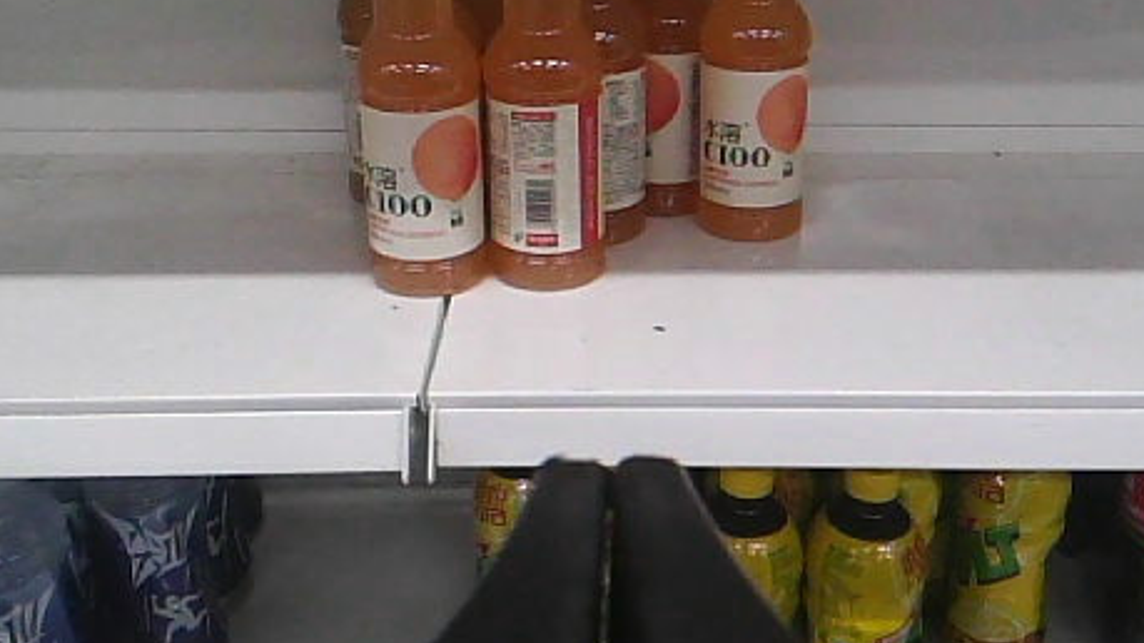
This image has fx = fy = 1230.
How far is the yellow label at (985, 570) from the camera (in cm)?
74.1
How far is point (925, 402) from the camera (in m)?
0.564
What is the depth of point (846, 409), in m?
0.563
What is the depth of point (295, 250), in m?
0.716
